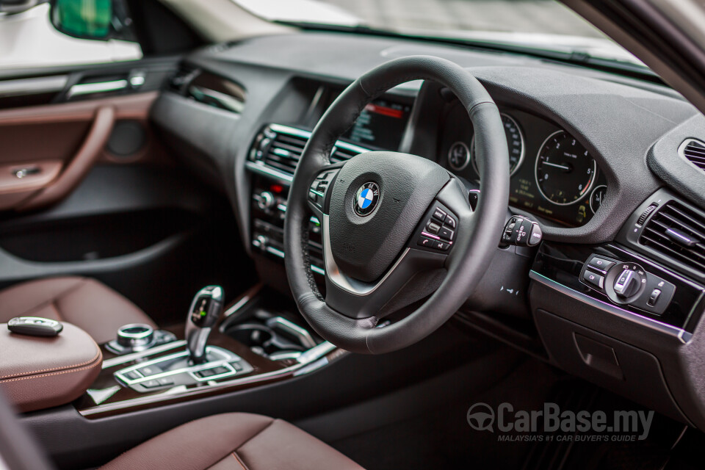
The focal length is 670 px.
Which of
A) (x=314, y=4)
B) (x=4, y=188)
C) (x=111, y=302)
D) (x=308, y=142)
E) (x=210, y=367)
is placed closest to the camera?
(x=308, y=142)

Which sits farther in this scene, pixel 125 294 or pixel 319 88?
pixel 125 294

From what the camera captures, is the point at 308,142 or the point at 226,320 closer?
the point at 308,142

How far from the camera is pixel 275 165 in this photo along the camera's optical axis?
1.84 m

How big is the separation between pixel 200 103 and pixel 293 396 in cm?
122

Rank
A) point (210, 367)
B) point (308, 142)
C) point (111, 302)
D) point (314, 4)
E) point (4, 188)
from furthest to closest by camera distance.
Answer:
point (314, 4) → point (4, 188) → point (111, 302) → point (210, 367) → point (308, 142)

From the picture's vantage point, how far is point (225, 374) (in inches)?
60.6

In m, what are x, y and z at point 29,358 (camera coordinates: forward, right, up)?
(1.21, -0.58, -0.22)

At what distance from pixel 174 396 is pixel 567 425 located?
0.97 meters

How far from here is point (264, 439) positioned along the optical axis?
4.25 feet

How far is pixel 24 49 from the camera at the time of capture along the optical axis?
235 cm

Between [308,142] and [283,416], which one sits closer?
[308,142]

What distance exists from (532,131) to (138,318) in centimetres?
115

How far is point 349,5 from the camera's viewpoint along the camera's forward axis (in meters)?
7.52

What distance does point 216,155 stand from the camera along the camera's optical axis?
2.11 meters

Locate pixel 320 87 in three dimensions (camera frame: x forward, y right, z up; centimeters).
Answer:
(191, -9, 42)

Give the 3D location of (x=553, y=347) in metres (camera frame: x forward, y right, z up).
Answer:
(1.34, 0.40, -0.22)

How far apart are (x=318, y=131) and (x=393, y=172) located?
0.24m

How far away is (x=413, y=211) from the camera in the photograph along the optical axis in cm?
106

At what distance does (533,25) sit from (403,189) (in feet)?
21.2

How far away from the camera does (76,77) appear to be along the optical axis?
94.2 inches

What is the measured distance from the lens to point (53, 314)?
178cm

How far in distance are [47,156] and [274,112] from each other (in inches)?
37.3
